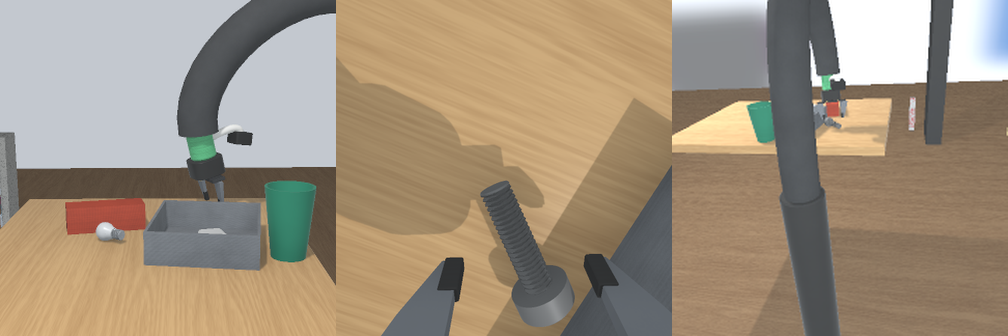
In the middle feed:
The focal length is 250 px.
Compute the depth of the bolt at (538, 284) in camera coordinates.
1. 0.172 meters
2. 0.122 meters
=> 2.
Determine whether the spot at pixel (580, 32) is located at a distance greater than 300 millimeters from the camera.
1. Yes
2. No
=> 2.
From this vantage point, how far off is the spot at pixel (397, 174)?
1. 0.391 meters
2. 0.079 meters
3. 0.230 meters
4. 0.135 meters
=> 4.
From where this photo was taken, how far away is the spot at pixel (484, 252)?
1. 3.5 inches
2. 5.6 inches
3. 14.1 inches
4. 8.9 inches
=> 2.
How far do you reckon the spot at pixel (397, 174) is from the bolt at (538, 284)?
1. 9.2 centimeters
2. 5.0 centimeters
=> 1.
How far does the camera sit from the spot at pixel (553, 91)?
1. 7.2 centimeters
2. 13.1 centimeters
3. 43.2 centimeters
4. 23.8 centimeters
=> 2.
